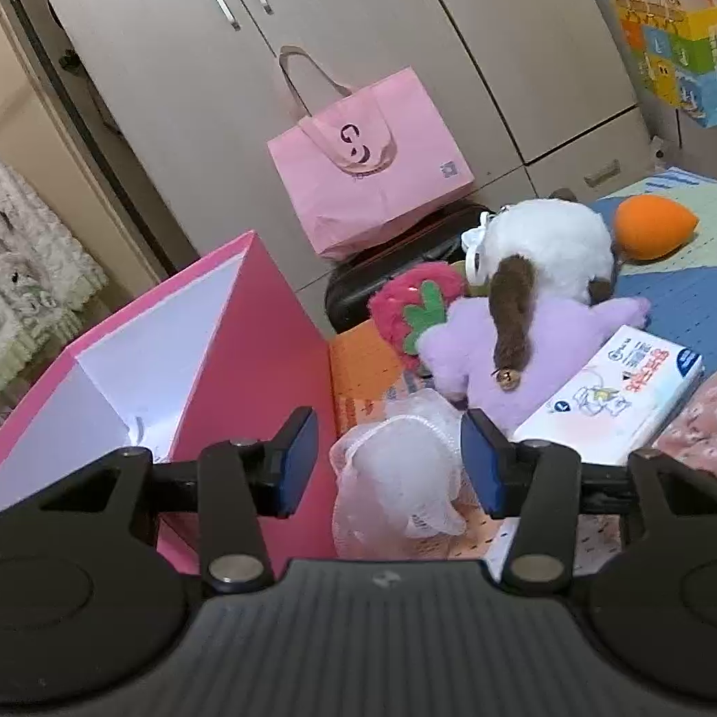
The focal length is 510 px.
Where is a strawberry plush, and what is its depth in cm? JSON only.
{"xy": [405, 303], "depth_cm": 29.4}
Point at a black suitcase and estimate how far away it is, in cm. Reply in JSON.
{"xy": [419, 241], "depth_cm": 91.6}
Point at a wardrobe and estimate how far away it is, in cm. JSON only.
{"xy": [378, 14], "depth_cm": 91.5}
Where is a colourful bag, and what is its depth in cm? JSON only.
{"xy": [687, 55], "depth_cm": 63.2}
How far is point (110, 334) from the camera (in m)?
0.39
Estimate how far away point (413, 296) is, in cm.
29.3
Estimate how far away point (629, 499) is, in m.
0.09
